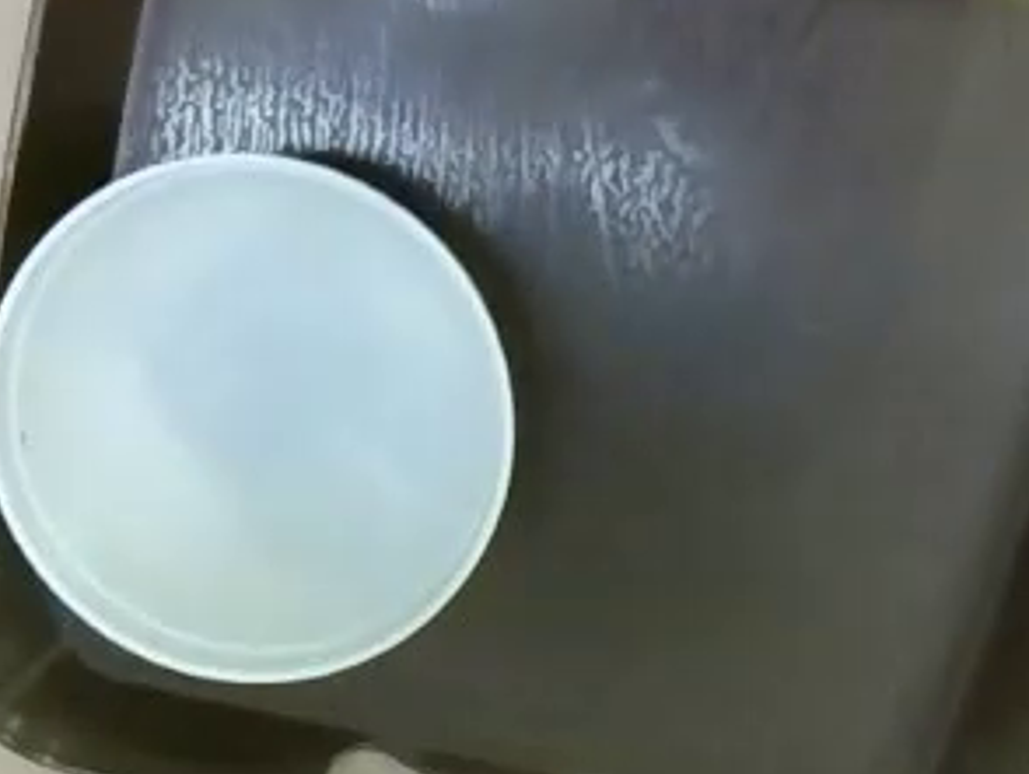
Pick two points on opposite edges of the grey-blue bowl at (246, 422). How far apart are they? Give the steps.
Actual size ~ 11.5 cm
Opposite edges: (246, 155), (246, 684)
Size in pixels = 684 - 155 = 529 px
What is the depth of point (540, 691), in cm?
33.6
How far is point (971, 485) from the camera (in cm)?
31.4
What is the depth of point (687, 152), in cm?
28.8
